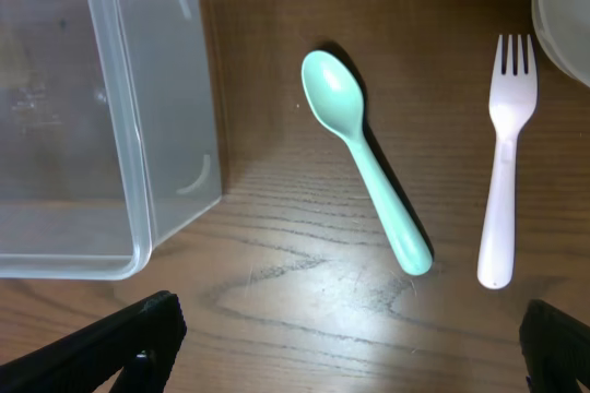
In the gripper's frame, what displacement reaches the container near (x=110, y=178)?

Move 18.1 cm to the left, 2.9 cm down and 17.7 cm forward.

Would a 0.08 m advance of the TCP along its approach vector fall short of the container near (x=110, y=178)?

Yes.

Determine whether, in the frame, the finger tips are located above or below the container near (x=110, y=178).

In the frame, the finger tips are below the container near (x=110, y=178).

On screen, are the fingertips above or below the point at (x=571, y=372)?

In the camera image, the fingertips are above the point at (x=571, y=372).

